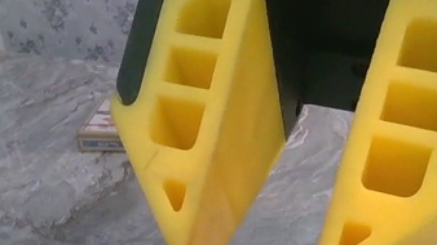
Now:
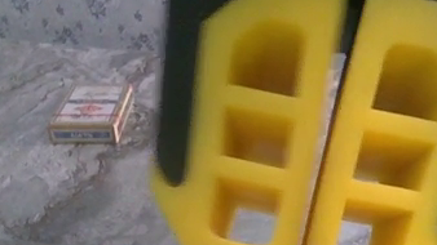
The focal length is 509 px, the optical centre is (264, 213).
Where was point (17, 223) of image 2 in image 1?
[44, 224]
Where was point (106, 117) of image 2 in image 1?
hidden
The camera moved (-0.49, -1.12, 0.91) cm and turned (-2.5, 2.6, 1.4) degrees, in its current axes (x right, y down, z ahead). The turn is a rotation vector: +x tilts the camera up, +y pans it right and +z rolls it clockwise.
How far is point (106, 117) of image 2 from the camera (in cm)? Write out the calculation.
Match in image 1: hidden, so can't triangulate
Depth by eye ≈ 44.5 cm
